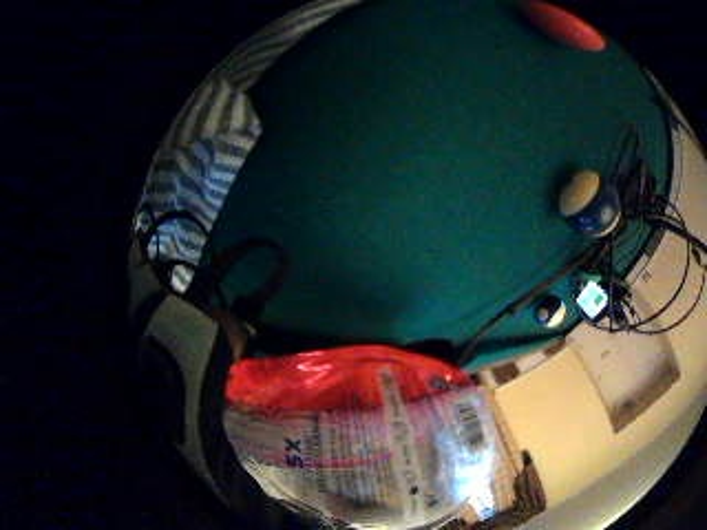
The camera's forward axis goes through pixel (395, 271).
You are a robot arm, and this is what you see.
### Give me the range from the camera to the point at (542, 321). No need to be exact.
21 cm

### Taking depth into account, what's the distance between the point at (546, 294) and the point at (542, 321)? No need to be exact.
5 cm

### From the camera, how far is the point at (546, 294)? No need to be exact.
21 cm

